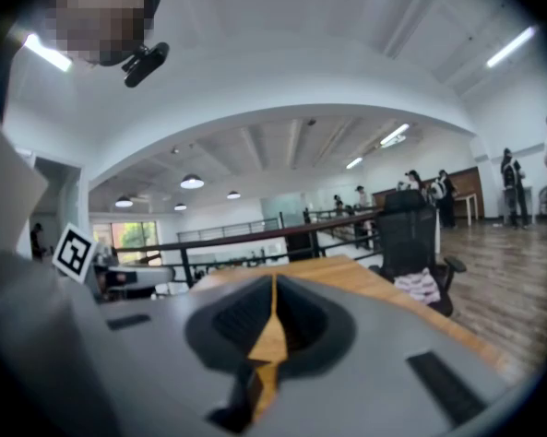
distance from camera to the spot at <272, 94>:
44.5 in.
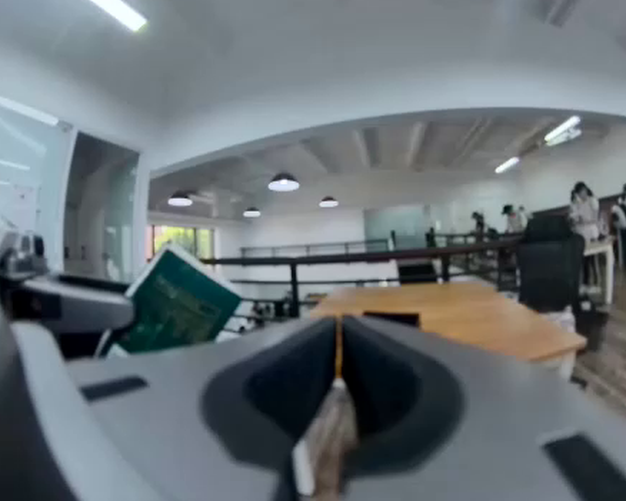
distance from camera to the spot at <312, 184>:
285.4 in.
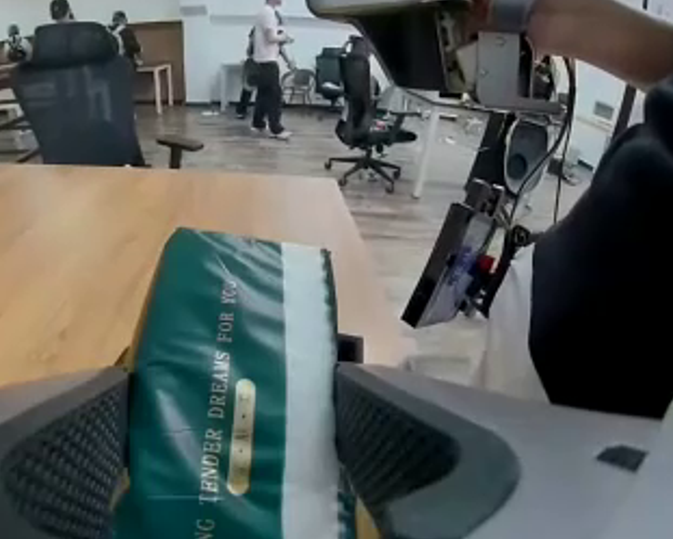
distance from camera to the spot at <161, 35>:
147.3 in.
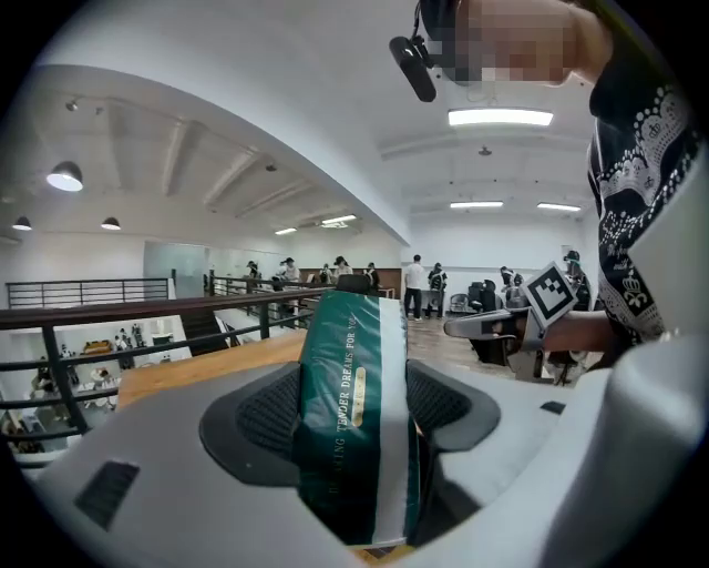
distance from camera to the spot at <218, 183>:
136.3 in.
